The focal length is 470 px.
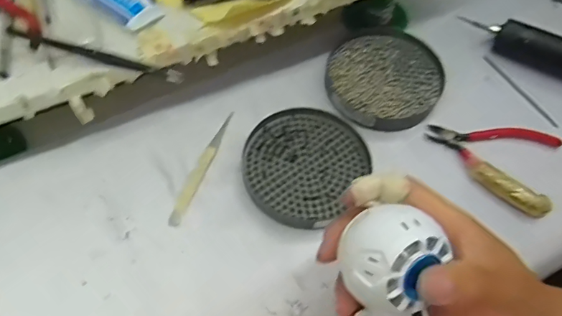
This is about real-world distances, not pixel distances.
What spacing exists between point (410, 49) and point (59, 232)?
385mm

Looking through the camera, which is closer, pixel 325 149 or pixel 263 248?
pixel 263 248

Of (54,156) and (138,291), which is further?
(54,156)

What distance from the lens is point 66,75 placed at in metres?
0.36

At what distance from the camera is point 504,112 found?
0.52 m

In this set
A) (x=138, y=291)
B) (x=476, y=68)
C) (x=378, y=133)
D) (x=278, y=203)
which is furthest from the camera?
(x=476, y=68)

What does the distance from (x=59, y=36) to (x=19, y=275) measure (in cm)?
19.9

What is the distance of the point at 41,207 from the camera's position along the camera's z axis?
0.40 metres

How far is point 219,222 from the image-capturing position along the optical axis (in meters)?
0.40

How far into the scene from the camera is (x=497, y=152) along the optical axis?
467 mm

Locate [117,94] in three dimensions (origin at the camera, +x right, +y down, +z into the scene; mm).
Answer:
(-162, -62, 453)

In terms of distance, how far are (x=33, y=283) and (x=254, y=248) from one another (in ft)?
0.61

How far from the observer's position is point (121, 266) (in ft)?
1.24

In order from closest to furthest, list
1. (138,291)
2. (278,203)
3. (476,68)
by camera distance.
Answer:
(138,291), (278,203), (476,68)

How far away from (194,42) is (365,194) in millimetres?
198

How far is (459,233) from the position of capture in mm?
286

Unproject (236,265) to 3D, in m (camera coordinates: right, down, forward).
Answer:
(-0.038, 0.090, 0.384)

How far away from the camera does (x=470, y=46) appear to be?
521mm

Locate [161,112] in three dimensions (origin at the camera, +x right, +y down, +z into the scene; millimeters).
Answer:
(-119, -44, 455)

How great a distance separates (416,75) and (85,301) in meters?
0.38

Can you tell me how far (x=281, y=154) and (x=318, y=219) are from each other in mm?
71

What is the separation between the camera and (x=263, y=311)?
0.37 metres
